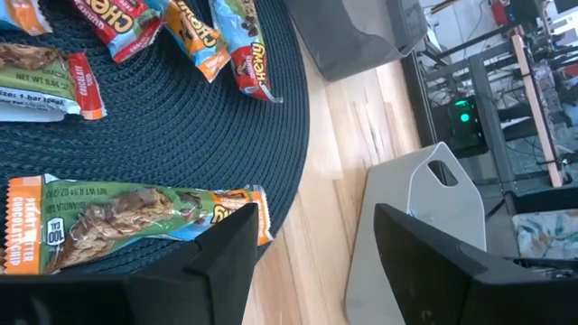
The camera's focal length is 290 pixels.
Question: how far away is pixel (x=551, y=238) from the camera in this shot
No need to be exact. Tell me briefly.
Answer: Approximately 334cm.

Question: What is the distance between pixel (x=453, y=23) and pixel (x=221, y=138), measured point to point? No need to be exact. Tell me briefly.
Answer: approx 400cm

Question: I need to know which is nearer the camera, pixel (x=22, y=297) or pixel (x=453, y=23). Answer in a sentence.
Answer: Pixel (x=22, y=297) is in front.

